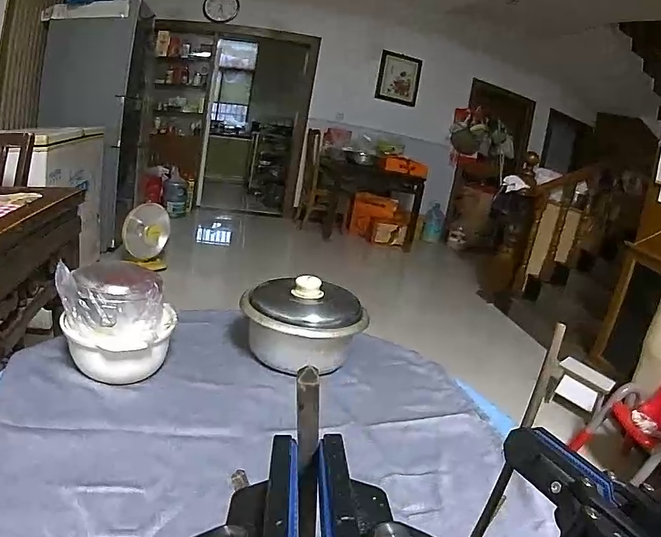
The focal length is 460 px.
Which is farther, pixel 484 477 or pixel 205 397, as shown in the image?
pixel 205 397

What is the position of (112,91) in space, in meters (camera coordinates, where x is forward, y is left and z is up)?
(2.567, 1.387, 1.204)

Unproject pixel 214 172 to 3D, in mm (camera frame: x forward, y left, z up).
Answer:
(5155, 1348, 1156)

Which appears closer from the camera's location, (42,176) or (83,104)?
(42,176)

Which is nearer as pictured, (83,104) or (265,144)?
(83,104)

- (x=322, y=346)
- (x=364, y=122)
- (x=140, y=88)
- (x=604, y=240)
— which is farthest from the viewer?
(x=364, y=122)

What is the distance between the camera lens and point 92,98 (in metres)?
2.54

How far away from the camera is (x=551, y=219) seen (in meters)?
3.20

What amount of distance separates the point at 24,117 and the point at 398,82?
377.0 centimetres

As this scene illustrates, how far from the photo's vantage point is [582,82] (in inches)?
196.32

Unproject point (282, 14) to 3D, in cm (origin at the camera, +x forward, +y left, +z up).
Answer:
(424.0, 45.5, 271.0)

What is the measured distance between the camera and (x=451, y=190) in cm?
519.9

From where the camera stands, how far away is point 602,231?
3.33 meters

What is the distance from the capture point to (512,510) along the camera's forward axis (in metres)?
0.49

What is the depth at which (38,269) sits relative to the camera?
777 millimetres

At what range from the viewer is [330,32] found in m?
4.41

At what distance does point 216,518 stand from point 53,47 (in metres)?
3.14

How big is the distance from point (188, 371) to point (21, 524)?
374 mm

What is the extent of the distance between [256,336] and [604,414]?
156.6 centimetres

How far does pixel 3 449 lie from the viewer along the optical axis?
408 mm

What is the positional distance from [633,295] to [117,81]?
3329mm

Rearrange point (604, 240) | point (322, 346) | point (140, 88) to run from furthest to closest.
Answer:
point (604, 240), point (140, 88), point (322, 346)

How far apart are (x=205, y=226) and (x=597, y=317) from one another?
3.26 metres
